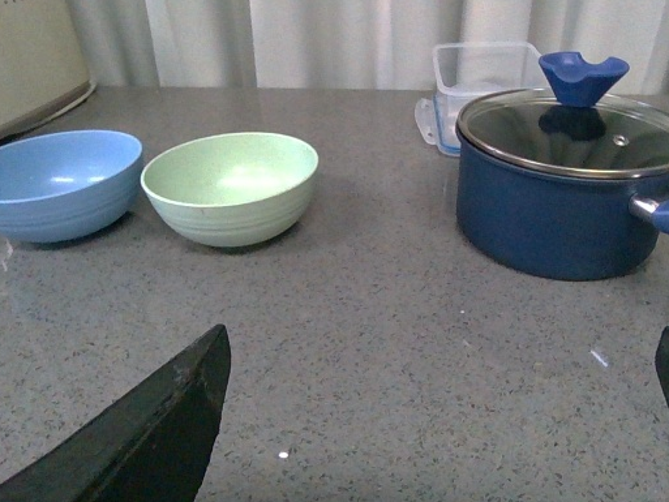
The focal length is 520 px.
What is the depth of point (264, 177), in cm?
46.6
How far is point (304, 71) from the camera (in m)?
0.76
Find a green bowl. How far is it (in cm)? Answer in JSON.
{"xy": [226, 189], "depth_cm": 45.7}
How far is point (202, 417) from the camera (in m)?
0.09
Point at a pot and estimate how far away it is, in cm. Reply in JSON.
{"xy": [567, 196], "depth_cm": 32.8}
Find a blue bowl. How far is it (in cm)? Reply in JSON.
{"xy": [26, 184], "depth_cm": 44.1}
